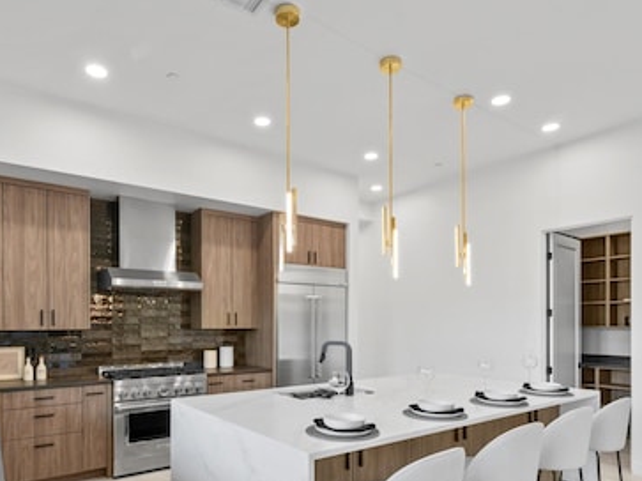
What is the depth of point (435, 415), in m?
2.305
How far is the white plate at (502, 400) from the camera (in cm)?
263.8
